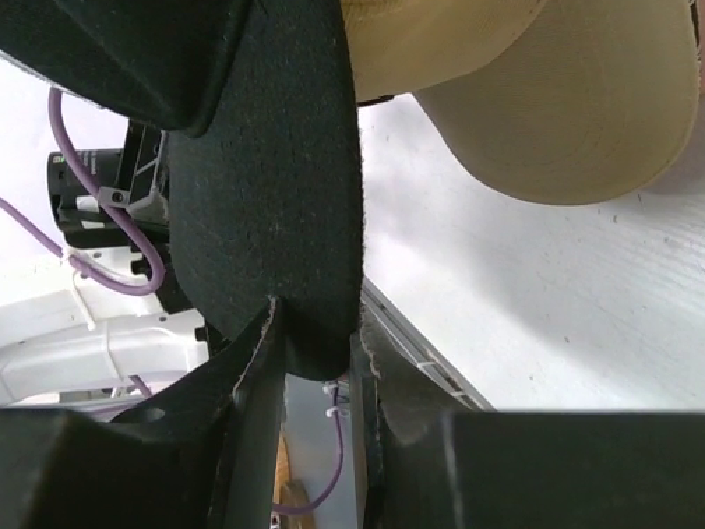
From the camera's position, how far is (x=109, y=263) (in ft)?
1.371

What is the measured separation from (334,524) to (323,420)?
0.395 ft

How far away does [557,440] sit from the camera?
0.033 metres

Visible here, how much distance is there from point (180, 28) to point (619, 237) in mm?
198

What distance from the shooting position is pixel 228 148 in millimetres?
133

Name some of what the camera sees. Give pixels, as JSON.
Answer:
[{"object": "tan fabric baseball cap", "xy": [554, 66]}]

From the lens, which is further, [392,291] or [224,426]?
[392,291]

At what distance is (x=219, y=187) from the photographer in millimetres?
144

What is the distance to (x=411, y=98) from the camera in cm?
40.7

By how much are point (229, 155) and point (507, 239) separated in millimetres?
210

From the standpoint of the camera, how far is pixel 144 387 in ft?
1.699

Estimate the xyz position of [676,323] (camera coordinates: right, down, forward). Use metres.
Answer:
(0.124, 0.022, 0.211)

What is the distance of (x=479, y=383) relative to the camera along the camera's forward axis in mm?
344

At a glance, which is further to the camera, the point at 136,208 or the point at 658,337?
the point at 136,208

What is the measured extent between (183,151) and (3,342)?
380 mm

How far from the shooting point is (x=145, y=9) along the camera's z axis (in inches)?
4.01

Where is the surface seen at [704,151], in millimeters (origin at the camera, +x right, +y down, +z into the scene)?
(126, -40, 195)

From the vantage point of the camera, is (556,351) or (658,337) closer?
(658,337)
